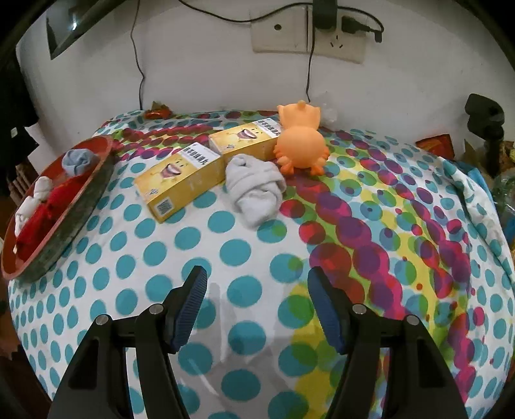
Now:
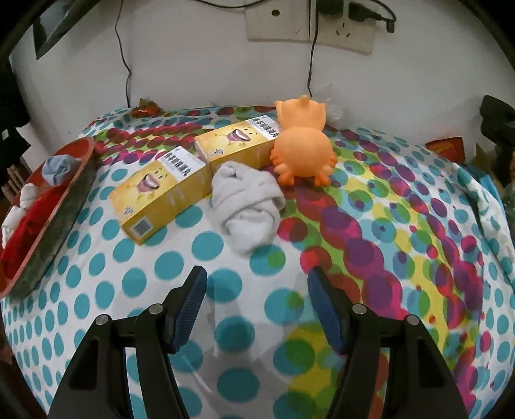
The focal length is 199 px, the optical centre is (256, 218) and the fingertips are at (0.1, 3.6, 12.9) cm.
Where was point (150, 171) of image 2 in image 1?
[171, 161]
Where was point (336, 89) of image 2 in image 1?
[331, 95]
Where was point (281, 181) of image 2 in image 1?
[283, 171]
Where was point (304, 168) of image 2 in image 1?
[302, 159]
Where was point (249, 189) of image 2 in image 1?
[257, 173]
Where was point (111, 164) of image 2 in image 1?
[128, 160]
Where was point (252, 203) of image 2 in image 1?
[259, 184]
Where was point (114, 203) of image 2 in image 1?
[140, 186]
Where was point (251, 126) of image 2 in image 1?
[257, 127]
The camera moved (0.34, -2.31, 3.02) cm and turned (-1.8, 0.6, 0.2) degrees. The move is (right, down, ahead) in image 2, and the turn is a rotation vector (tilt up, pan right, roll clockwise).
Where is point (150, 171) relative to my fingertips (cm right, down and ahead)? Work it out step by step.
In image 1: (171, 161)
Lens distortion: too large to triangulate
Depth by eye ≈ 15.5 cm
Right of the camera ≈ -9.5 cm
Down from the camera ≈ -4.2 cm
Offset = (right, down, depth) − fingertips = (-9.5, -4.2, 15.5) − (0.1, 3.6, 12.9) = (-9.6, -7.8, 2.6) cm
Would the fingertips close on that exact spot? no
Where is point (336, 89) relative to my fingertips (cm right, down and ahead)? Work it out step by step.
In image 1: (331, 95)
Lens distortion: too large to triangulate
Depth by eye ≈ 22.2 cm
Right of the camera ≈ 11.4 cm
Down from the camera ≈ -18.4 cm
Offset = (right, down, depth) − fingertips = (11.4, -18.4, 22.2) − (0.1, 3.6, 12.9) = (11.3, -22.0, 9.3) cm
Would the fingertips close on that exact spot? no
